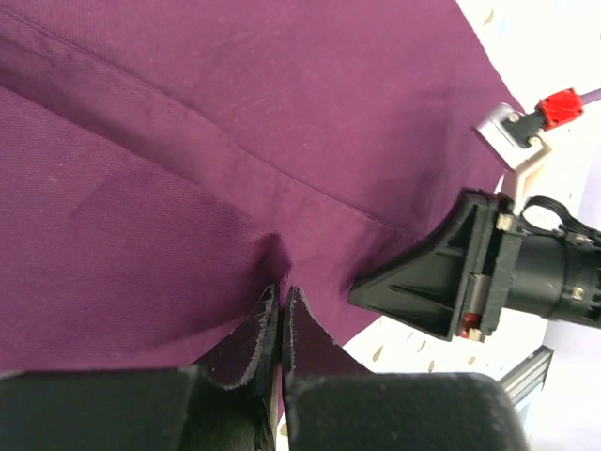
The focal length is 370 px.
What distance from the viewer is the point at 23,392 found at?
3.2 centimetres

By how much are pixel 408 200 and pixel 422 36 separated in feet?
0.41

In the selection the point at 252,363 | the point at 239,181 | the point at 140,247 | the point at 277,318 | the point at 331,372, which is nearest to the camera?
the point at 331,372

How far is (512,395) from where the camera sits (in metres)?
0.63

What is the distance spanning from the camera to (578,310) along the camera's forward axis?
225 mm

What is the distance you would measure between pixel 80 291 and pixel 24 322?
0.083 ft

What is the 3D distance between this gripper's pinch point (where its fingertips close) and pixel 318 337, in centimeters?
5.9

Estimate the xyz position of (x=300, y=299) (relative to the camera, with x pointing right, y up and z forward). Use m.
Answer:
(-0.002, -0.024, 0.123)

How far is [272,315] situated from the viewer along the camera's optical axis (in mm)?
109

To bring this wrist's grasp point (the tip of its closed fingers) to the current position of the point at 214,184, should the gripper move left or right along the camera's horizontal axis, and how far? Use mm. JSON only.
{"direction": "left", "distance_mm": 42}

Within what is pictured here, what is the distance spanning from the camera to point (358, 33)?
0.764 feet

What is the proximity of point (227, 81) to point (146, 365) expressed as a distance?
164 millimetres

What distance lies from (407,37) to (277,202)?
0.493ft

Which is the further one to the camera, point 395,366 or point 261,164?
point 395,366

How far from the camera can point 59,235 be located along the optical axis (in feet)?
0.54

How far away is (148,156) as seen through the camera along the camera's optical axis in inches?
6.96

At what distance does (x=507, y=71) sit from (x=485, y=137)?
0.15 metres

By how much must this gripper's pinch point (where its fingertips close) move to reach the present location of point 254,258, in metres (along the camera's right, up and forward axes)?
(-0.023, 0.007, 0.068)

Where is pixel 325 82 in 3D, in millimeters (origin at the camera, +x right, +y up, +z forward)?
(12, 92, 231)

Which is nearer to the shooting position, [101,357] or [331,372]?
[331,372]

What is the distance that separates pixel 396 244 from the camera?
0.31m

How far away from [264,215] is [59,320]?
12.0 cm

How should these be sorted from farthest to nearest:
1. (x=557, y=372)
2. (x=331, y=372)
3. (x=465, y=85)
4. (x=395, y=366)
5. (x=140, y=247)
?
(x=557, y=372) > (x=395, y=366) > (x=465, y=85) > (x=140, y=247) > (x=331, y=372)

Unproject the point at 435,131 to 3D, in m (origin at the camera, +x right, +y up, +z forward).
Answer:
(0.108, 0.082, 0.305)

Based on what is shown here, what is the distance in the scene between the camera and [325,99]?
234mm

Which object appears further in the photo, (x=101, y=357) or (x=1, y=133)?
(x=101, y=357)

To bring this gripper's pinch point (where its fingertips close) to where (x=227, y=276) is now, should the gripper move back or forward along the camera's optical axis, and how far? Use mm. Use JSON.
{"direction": "forward", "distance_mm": 64}
